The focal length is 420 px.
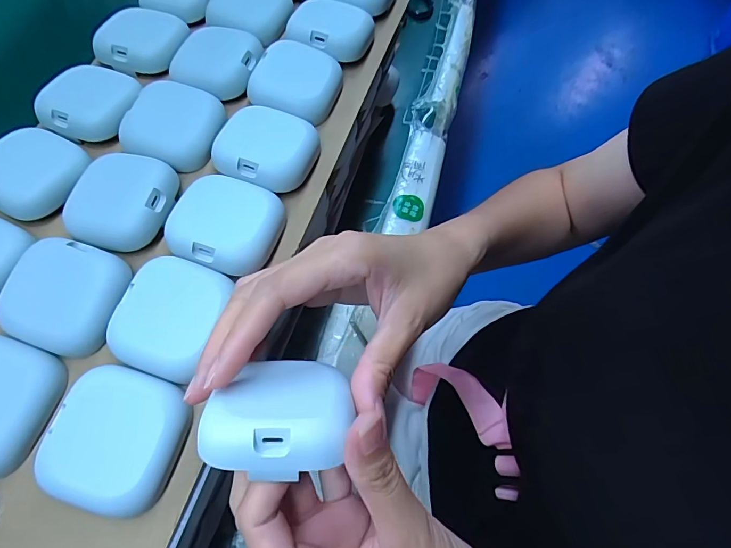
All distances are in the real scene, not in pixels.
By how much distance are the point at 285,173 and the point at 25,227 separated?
0.17 m

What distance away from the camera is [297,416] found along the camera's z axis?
0.17 metres

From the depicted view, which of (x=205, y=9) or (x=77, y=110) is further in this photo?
(x=205, y=9)

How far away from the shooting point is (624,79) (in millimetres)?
1775

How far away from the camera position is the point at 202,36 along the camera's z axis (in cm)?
31.9

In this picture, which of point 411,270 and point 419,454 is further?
point 419,454

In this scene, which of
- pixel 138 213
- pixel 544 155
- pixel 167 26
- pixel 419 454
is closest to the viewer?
pixel 138 213

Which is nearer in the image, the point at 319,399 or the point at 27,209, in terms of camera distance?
the point at 319,399

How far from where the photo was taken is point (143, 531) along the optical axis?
0.20 metres

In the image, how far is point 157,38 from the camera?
0.32 m

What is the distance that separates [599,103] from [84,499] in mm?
2008

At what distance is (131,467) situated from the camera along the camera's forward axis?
0.19 m

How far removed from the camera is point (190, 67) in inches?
11.84

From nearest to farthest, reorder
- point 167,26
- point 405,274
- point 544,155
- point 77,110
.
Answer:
point 405,274, point 77,110, point 167,26, point 544,155

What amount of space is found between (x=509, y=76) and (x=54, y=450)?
1802 mm

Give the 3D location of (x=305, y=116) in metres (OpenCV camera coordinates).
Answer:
(-0.045, -0.114, 0.300)

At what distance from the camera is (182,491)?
207 millimetres

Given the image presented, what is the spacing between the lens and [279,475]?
159 mm

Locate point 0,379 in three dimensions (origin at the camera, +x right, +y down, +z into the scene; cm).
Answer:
(-19.5, 5.7, 20.2)

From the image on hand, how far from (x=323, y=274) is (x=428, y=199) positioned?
0.903ft

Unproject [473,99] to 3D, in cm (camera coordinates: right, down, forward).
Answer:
(38.1, -63.1, 156.1)

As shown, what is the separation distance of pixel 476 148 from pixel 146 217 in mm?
1529

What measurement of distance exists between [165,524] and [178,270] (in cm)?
13.3
